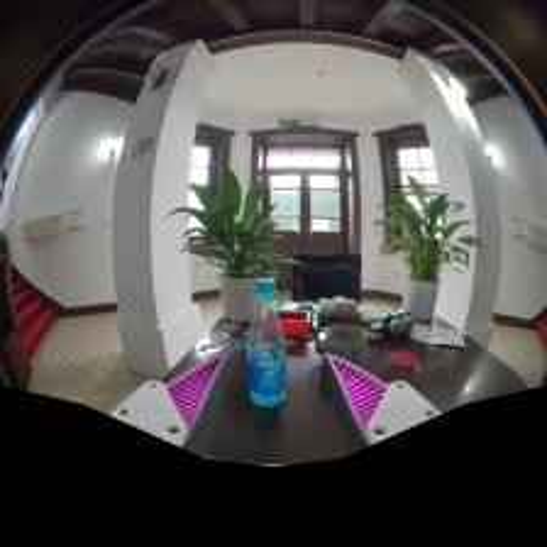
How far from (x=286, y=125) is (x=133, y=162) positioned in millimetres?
3044

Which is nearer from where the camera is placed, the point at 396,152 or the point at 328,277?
the point at 328,277

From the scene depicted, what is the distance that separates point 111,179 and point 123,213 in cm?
240.6

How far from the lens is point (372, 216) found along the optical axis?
3.299 m

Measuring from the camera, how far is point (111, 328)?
2146mm

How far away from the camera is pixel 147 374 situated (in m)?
1.366

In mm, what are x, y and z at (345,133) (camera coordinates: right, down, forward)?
(1252, -2468, 3031)

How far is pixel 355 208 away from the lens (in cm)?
333.0

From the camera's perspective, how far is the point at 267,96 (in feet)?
8.303

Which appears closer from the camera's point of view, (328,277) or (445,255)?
(445,255)

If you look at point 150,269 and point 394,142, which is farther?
point 394,142

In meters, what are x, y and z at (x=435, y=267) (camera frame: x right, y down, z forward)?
(0.627, -0.019, 0.654)

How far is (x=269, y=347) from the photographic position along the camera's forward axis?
30.1 cm

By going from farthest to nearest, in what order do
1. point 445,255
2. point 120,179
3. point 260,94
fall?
1. point 260,94
2. point 120,179
3. point 445,255

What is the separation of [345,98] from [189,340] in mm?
3884

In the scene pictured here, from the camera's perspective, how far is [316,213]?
12.551ft

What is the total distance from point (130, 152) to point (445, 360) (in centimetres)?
202.8

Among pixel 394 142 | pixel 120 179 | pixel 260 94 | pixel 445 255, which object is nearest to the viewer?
pixel 445 255

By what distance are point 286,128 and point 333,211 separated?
1.791m

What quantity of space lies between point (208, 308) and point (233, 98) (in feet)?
11.545

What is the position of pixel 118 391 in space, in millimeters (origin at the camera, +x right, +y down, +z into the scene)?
(-1192, 912, 1071)

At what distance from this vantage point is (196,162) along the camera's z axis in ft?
11.309

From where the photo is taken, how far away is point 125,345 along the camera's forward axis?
4.399 ft
